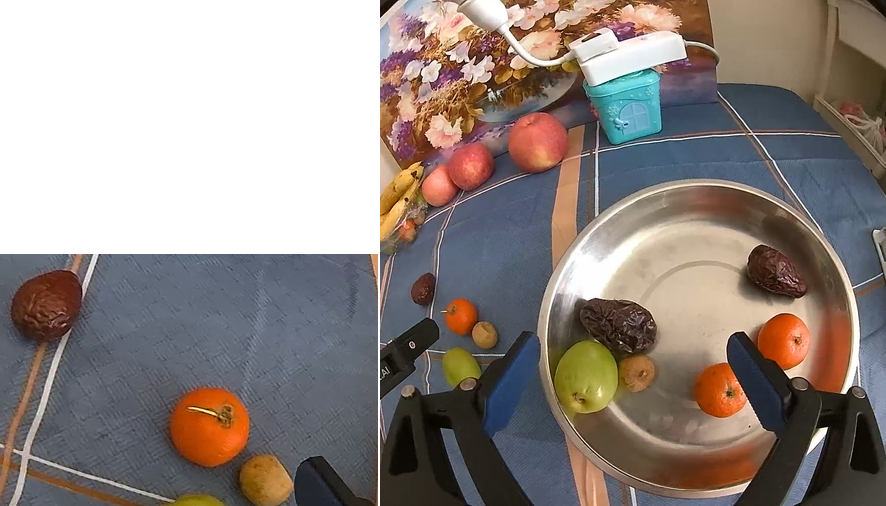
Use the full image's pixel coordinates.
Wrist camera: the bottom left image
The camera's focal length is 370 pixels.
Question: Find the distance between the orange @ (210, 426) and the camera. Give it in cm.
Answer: 15 centimeters

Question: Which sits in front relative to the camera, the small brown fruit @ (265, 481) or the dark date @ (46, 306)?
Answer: the small brown fruit

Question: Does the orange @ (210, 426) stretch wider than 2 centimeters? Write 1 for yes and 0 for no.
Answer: 1

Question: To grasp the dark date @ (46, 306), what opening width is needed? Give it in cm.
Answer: 4 centimeters

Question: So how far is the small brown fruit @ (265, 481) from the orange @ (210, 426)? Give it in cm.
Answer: 4 centimeters

